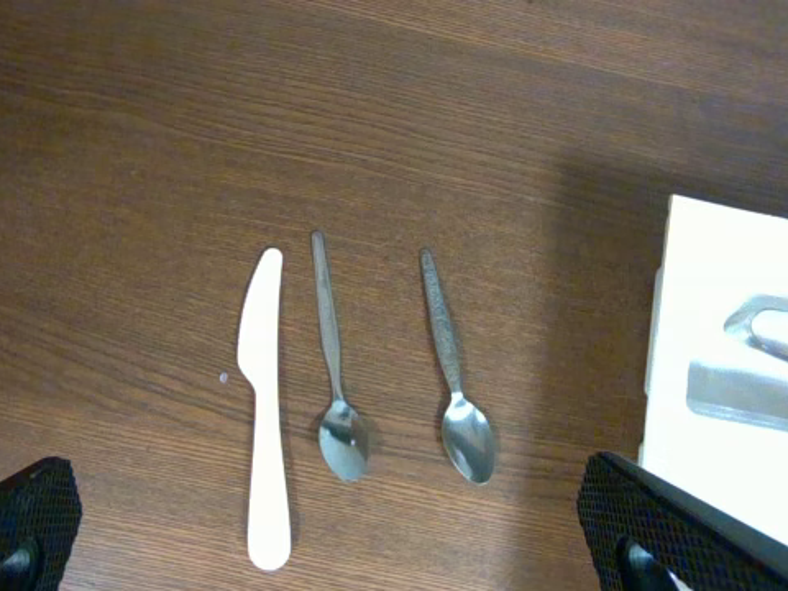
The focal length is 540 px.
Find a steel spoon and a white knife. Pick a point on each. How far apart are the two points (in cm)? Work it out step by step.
Steel spoon: pixel (343, 434), depth ≈ 29.6 cm
White knife: pixel (256, 342), depth ≈ 30.4 cm
Difference across the image ≈ 7.1 cm
Depth difference = 30.4 - 29.6 = 0.8 cm
Total distance = √(difference across the image² + depth difference²) = √(7.1² + 0.8²) = 7.1 cm
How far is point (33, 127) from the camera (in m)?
0.324
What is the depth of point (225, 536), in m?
0.284
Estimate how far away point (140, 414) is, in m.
0.295
